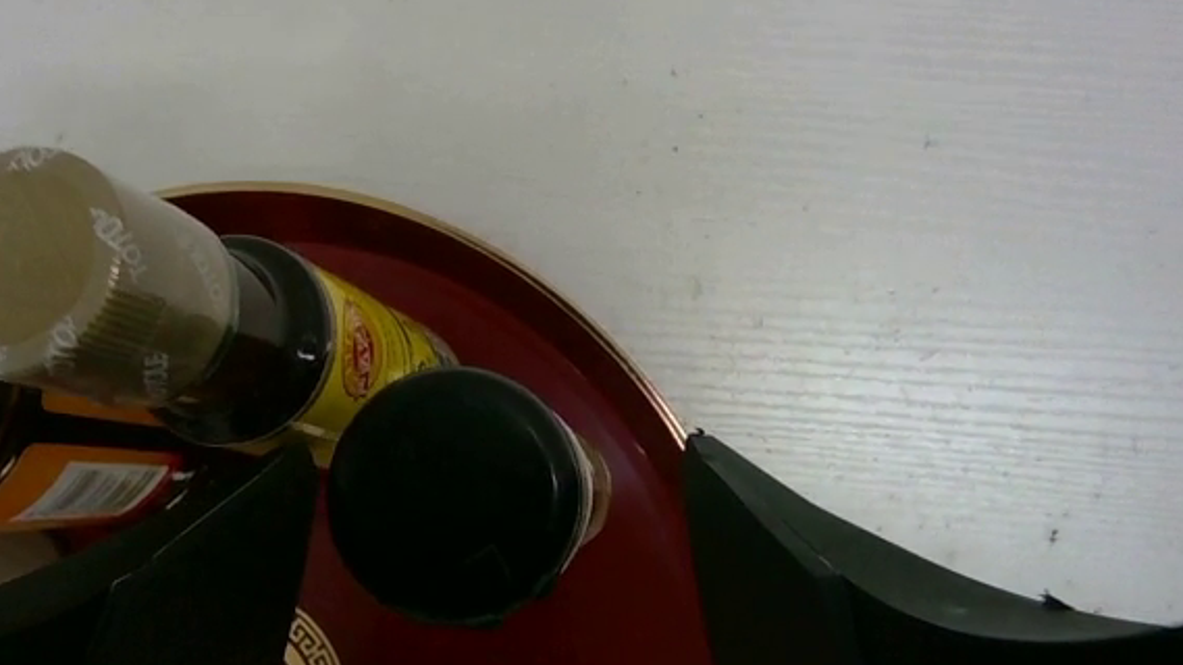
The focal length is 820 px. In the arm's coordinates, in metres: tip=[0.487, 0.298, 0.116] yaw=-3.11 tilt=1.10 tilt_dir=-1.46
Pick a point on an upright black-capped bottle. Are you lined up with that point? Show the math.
Upright black-capped bottle: at (458, 497)
Going straight down, the gripper lands at: (496, 460)
Gap right in the picture ≈ -0.001 m
Gap up in the picture ≈ -0.008 m
Picture right, in the arm's axes = (cos(yaw), sin(yaw)) = (cos(-3.11), sin(-3.11)) = (-1.000, -0.032)
Picture up, in the arm's axes = (-sin(yaw), cos(yaw)) = (0.032, -1.000)
Move = gap right × picture right + gap up × picture up = -0.001 × (-1.000, -0.032) + (-0.008) × (0.032, -1.000) = (0.001, 0.008) m
New position = tip + move = (0.487, 0.298) + (0.001, 0.008) = (0.488, 0.306) m
Length of the move = √(0.001² + 0.008²) = 0.008 m
Lined up (within 0.02 m)? 0.008 < 0.02, so yes
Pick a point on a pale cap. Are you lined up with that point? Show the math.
Pale cap: at (63, 275)
Going straight down, the gripper lands at: (496, 460)
Gap right in the picture ≈ -0.035 m
Gap up in the picture ≈ 0.015 m
Picture right, in the arm's axes = (cos(yaw), sin(yaw)) = (cos(-3.11), sin(-3.11)) = (-1.000, -0.032)
Picture up, in the arm's axes = (-sin(yaw), cos(yaw)) = (0.032, -1.000)
Move = gap right × picture right + gap up × picture up = -0.035 × (-1.000, -0.032) + 0.015 × (0.032, -1.000) = (0.035, -0.014) m
New position = tip + move = (0.487, 0.298) + (0.035, -0.014) = (0.522, 0.284) m
Length of the move = √(0.035² + (-0.014)²) = 0.038 m
Lined up (within 0.02 m)? 0.038 ≥ 0.02, so no
